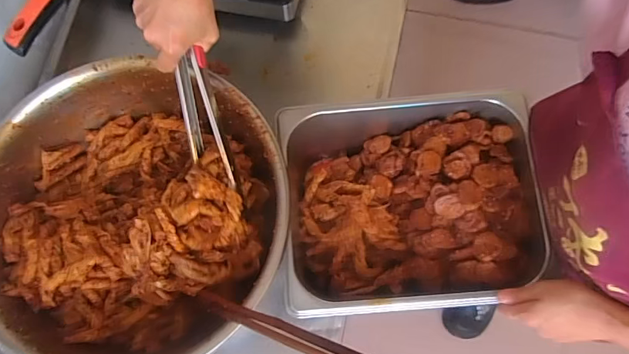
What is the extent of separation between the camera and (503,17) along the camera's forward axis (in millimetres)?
1372

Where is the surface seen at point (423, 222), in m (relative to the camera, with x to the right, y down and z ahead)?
(0.143, 0.061, 0.566)

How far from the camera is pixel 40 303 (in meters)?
0.52

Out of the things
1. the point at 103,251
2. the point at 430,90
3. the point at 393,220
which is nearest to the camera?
the point at 103,251

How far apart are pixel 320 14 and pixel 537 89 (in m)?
0.91

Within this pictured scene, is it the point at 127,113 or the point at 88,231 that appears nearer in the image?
the point at 88,231

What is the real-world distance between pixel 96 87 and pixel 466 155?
19.33 inches

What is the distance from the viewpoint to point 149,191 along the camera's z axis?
2.038ft

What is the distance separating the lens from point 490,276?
0.53m

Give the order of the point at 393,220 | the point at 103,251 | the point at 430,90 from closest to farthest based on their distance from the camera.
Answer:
the point at 103,251 → the point at 393,220 → the point at 430,90

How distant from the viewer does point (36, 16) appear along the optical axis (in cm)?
57.0

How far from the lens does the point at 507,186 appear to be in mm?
554

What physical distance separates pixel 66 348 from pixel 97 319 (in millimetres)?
48

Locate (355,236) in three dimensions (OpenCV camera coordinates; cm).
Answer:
(5.5, 8.2, 58.1)

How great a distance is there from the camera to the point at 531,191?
0.55m

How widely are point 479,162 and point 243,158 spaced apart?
1.053ft

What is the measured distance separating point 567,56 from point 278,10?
102.9 cm

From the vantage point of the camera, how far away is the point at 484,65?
1398 millimetres

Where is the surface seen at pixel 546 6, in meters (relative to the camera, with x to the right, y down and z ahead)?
(0.687, -0.498, 1.339)

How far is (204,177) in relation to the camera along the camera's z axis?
517mm

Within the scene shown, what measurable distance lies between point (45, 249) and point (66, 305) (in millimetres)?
78

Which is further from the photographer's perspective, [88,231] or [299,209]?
[299,209]

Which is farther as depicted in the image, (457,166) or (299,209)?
(299,209)
